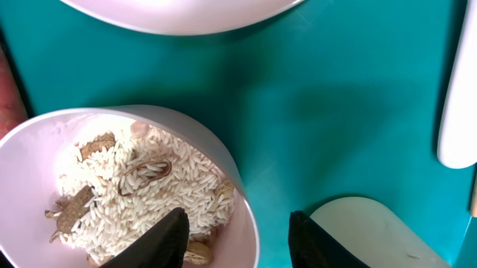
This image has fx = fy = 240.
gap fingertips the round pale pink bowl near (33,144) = 9.3 cm
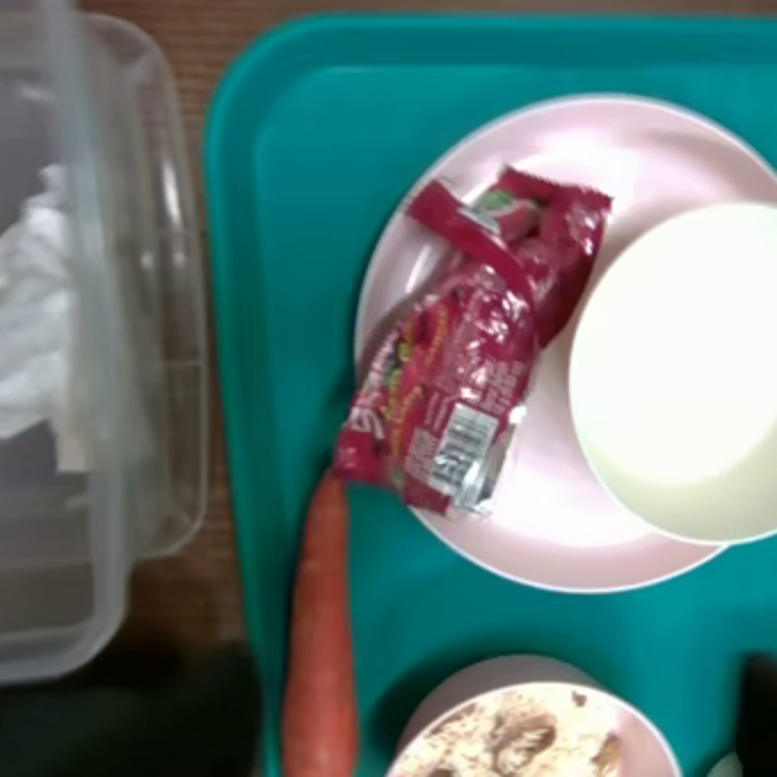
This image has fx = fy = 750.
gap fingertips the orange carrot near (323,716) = 20.9 cm
